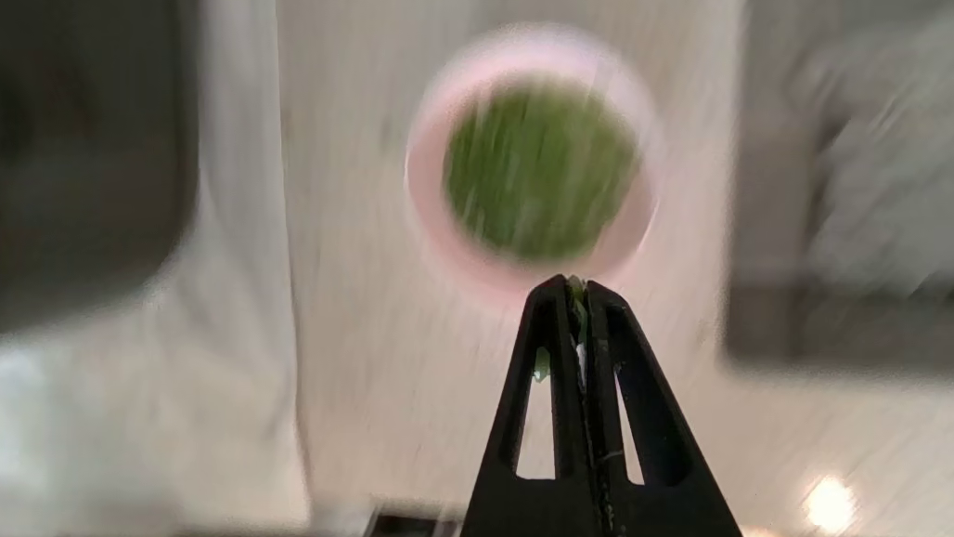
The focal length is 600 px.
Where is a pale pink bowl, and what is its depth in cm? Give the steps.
Position in the image: (532, 51)
Opposite edges: (409, 195), (658, 126)
Size in the image = √((658 − 409)² + (195 − 126)²) = 258 px
Physical size ≈ 14.7 cm
Depth = focal length × physical size ÷ size in the image = 600 × 14.7 ÷ 258 = 34.2 cm
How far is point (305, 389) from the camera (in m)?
0.408
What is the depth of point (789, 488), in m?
0.358
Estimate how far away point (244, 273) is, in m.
0.385
